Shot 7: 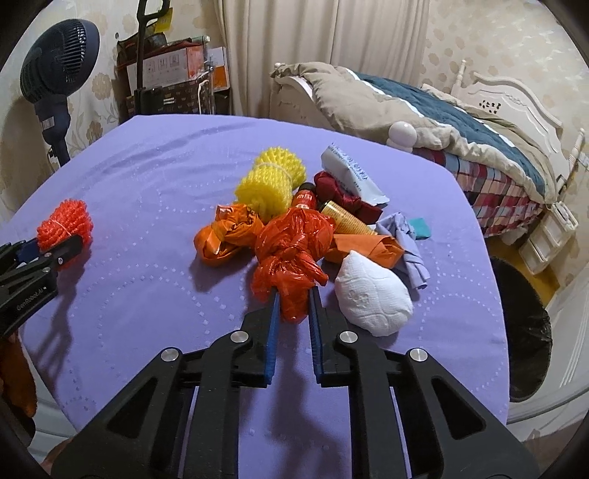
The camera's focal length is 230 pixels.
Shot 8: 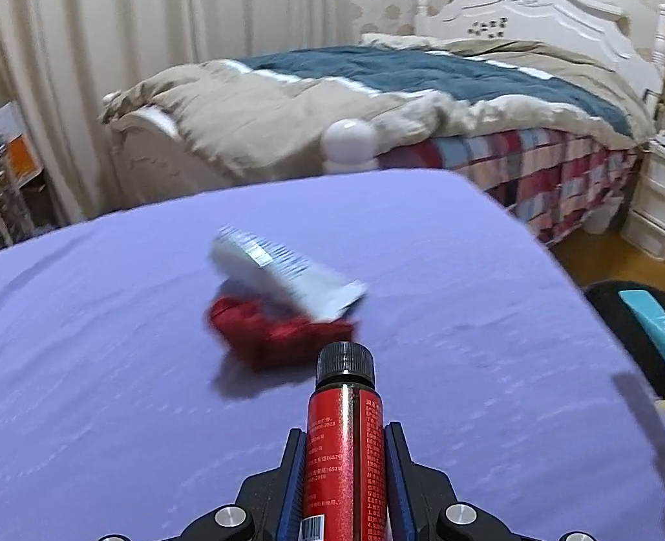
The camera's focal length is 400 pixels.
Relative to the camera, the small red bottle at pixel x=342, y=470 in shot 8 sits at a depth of 91 millimeters.
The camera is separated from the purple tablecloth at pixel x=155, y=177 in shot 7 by 249 millimeters.
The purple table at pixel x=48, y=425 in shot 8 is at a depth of 165 millimeters.
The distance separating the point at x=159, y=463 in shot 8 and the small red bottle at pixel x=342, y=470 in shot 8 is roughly 106 millimeters.
